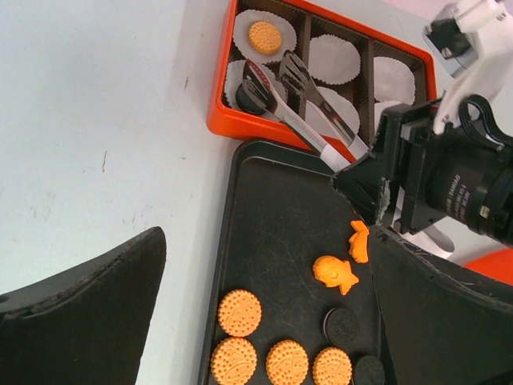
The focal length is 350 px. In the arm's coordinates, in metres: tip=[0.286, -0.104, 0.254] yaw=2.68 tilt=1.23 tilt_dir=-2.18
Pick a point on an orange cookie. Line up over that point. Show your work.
Orange cookie: at (288, 356)
Spot straight below the gripper: (183, 280)
Offset right in the picture ≈ 0.115 m
Offset up in the picture ≈ -0.079 m
Picture right, in the arm's axes = (cos(yaw), sin(yaw)) = (cos(2.68), sin(2.68)) = (-0.895, 0.445)
Picture up, in the arm's axes = (-sin(yaw), cos(yaw)) = (-0.445, -0.895)
Move = offset right × picture right + offset up × picture up = 0.115 × (-0.895, 0.445) + (-0.079) × (-0.445, -0.895) = (-0.068, 0.122) m
Goal = tip + move = (0.286, -0.104) + (-0.068, 0.122) = (0.218, 0.018) m
Length of the move = √((-0.068)² + 0.122²) = 0.140 m
Lined up already (within 0.02 m)? 0.140 ≥ 0.02, so no
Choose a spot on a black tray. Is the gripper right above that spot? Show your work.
Black tray: at (288, 216)
Spot straight below the gripper: (183, 280)
Offset right in the picture ≈ 0.123 m
Offset up in the picture ≈ 0.079 m
Picture right, in the arm's axes = (cos(yaw), sin(yaw)) = (cos(2.68), sin(2.68)) = (-0.895, 0.445)
Picture up, in the arm's axes = (-sin(yaw), cos(yaw)) = (-0.445, -0.895)
Move = offset right × picture right + offset up × picture up = 0.123 × (-0.895, 0.445) + 0.079 × (-0.445, -0.895) = (-0.145, -0.016) m
Goal = tip + move = (0.286, -0.104) + (-0.145, -0.016) = (0.141, -0.120) m
Length of the move = √((-0.145)² + (-0.016)²) = 0.146 m
Lined up (within 0.02 m)? 0.146 ≥ 0.02, so no
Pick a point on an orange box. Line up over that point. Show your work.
Orange box: at (316, 22)
Spot straight below the gripper: (183, 280)
Offset right in the picture ≈ 0.152 m
Offset up in the picture ≈ 0.356 m
Picture right, in the arm's axes = (cos(yaw), sin(yaw)) = (cos(2.68), sin(2.68)) = (-0.895, 0.445)
Picture up, in the arm's axes = (-sin(yaw), cos(yaw)) = (-0.445, -0.895)
Move = offset right × picture right + offset up × picture up = 0.152 × (-0.895, 0.445) + 0.356 × (-0.445, -0.895) = (-0.294, -0.251) m
Goal = tip + move = (0.286, -0.104) + (-0.294, -0.251) = (-0.008, -0.355) m
Length of the move = √((-0.294)² + (-0.251)²) = 0.387 m
Lined up already (within 0.02 m)? 0.387 ≥ 0.02, so no
